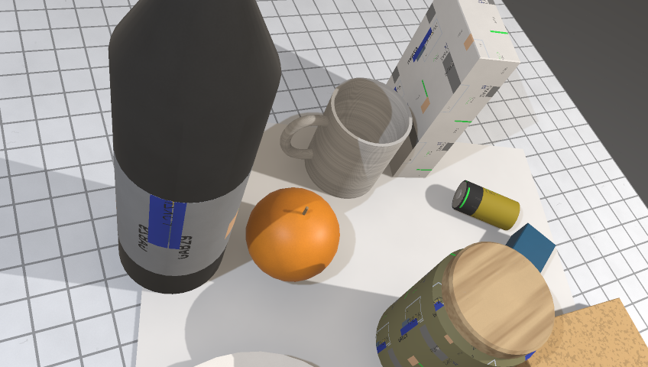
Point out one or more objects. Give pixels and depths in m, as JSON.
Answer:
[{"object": "box", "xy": [448, 78], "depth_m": 0.479}, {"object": "battery", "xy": [486, 205], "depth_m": 0.561}, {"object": "jar", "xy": [469, 313], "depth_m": 0.364}, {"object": "mug", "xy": [345, 152], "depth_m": 0.493}]

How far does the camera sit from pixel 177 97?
256mm

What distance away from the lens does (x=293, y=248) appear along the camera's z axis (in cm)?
43.3

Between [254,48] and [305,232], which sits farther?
[305,232]

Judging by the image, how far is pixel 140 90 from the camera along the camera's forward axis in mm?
258

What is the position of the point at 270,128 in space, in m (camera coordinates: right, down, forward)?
(-0.055, -0.057, 0.571)

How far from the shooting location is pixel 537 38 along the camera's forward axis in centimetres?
196.8

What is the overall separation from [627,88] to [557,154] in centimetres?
154.5

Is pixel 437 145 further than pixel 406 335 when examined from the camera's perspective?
Yes

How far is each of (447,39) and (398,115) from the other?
3.27 inches

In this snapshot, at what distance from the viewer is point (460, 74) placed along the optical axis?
18.19 inches

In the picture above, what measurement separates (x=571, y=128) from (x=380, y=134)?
309 mm

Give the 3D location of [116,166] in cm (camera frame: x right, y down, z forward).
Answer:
(-12.6, -1.0, 33.5)

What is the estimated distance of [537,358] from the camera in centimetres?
48.6

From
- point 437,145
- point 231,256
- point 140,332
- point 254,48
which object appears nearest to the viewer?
point 254,48

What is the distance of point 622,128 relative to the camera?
1.838 meters

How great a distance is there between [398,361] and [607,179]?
40.9 centimetres

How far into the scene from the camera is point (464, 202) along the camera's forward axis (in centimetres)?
56.1
